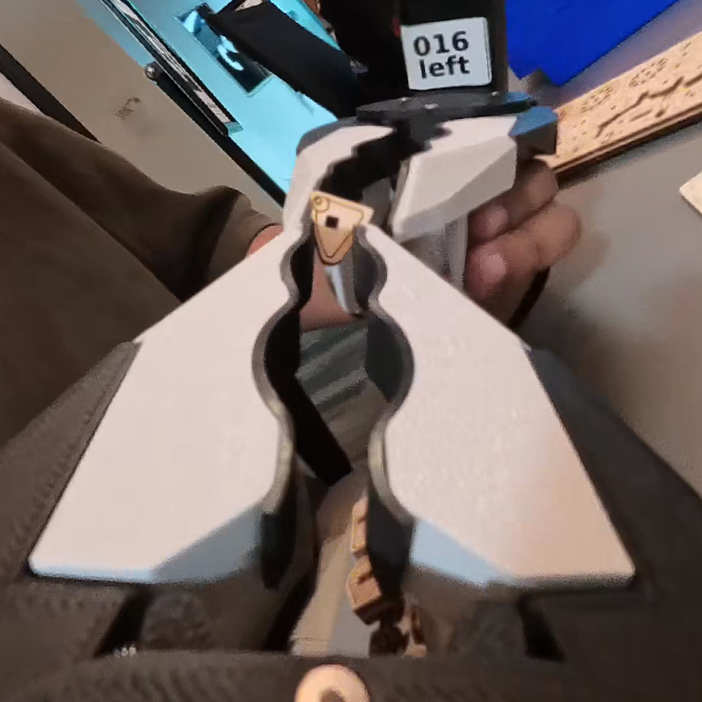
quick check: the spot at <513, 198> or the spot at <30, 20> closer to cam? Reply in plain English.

Looking at the spot at <513, 198> and the spot at <30, 20>, the camera sits closer to the spot at <513, 198>.

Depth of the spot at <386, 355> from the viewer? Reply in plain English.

The distance from the camera to the spot at <386, 355> is 104 mm.

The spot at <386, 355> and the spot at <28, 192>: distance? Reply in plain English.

The direct distance between the spot at <386, 355> and the spot at <28, 192> works out to 379 mm.

